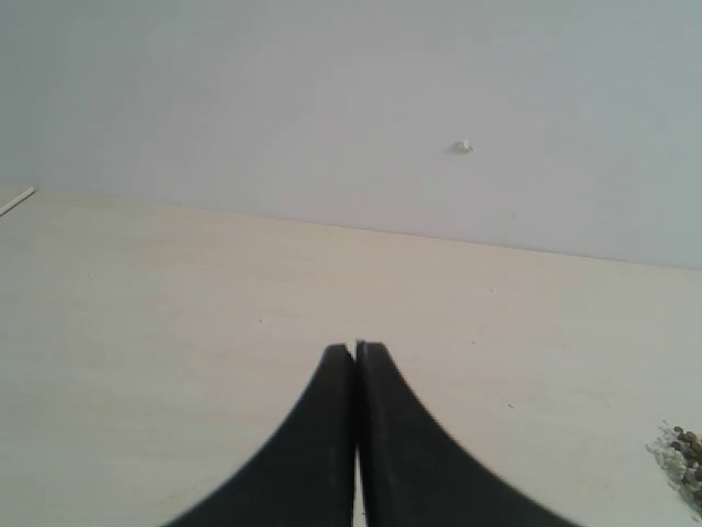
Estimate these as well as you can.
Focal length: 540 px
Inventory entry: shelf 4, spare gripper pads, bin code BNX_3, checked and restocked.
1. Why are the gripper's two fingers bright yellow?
They aren't yellow; they're black.
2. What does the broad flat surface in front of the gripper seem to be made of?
It seems to be made of pale, light-coloured wood.
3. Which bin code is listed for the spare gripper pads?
The bin code listed for the spare gripper pads is BNX_3.
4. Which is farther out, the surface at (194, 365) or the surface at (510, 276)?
surface at (510, 276)
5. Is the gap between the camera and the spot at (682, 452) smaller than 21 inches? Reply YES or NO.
YES
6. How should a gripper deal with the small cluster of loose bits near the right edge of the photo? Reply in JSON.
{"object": "cluster of small loose bits", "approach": "move in slowly from above", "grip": "gentle", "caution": "avoid scattering the pieces"}
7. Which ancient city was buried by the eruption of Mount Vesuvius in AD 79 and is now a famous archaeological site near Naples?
The city was Pompeii, which was buried under volcanic ash and pumice.
